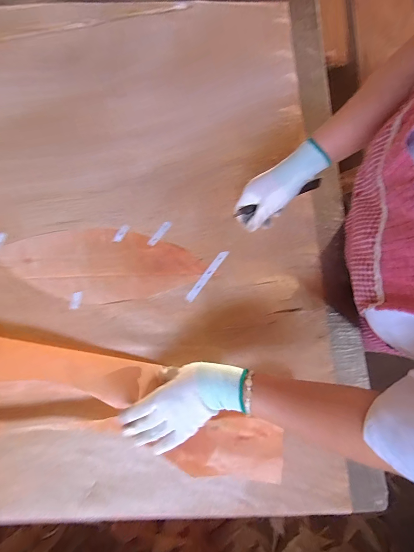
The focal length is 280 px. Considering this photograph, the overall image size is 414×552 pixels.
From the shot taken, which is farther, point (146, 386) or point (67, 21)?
point (67, 21)

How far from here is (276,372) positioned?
47.3cm

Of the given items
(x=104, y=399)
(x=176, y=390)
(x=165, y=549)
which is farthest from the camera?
(x=165, y=549)

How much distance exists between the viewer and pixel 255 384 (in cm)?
36.1

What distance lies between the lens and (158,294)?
501 mm

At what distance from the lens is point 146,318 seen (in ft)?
1.607

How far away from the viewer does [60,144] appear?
1.851ft

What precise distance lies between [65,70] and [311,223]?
0.614 meters

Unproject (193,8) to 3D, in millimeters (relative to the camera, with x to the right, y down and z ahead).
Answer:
(-31, -608, 635)

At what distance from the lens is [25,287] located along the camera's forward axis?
19.80 inches

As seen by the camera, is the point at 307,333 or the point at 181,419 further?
the point at 307,333

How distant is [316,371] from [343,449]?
166 mm

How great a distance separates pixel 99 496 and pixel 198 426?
21.1 centimetres

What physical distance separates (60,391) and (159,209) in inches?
14.10

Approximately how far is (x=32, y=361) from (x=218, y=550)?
4.155 ft

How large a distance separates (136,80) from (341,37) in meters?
1.954

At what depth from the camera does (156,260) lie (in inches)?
20.31

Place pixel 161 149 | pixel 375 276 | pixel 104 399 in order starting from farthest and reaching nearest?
pixel 161 149 → pixel 104 399 → pixel 375 276

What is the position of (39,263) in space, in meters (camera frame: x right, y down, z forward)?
(-0.308, -0.023, 0.514)

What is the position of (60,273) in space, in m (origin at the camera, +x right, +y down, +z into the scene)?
(-0.268, -0.004, 0.510)

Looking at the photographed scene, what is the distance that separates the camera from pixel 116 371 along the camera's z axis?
455 mm

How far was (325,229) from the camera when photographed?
1.798 feet

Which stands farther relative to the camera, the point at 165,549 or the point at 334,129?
the point at 165,549
